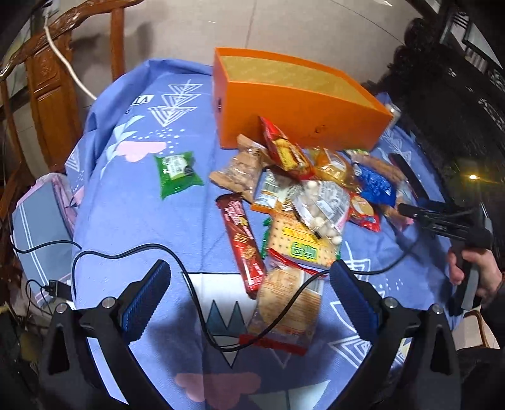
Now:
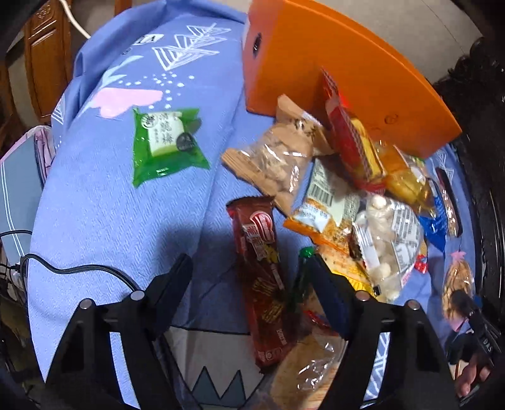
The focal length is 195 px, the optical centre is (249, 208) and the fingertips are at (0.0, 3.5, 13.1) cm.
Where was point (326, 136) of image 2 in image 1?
[267, 153]
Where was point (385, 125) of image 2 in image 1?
[317, 135]
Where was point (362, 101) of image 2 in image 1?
[295, 124]
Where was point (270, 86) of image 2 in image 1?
[231, 130]
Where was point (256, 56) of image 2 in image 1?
[220, 112]
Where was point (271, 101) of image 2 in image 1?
[234, 140]
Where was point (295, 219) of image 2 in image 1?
[256, 203]
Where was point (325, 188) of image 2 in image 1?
[273, 184]
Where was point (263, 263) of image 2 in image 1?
[239, 226]
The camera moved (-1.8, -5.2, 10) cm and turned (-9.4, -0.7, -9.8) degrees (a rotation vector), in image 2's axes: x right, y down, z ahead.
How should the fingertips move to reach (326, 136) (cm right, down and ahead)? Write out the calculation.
In image 1: (267, 153)
Lens distortion: too large to triangulate
Estimated depth ≈ 13.9 cm
Right of the camera ≈ 6.1 cm
Down from the camera ≈ -5.8 cm
From the fingertips = (right, down, depth) − fingertips = (6.1, -5.8, 13.9) − (0.0, 3.5, 13.1) = (6.1, -9.3, 0.8) cm
Between the fingers? no
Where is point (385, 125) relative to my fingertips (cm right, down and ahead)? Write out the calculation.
In image 1: (317, 135)
Lens distortion: too large to triangulate
Estimated depth ≈ 17.7 cm
Right of the camera ≈ 16.4 cm
Down from the camera ≈ -9.9 cm
From the fingertips = (right, down, depth) − fingertips = (16.4, -9.9, 17.7) − (0.0, 3.5, 13.1) = (16.4, -13.4, 4.6) cm
Between the fingers? no
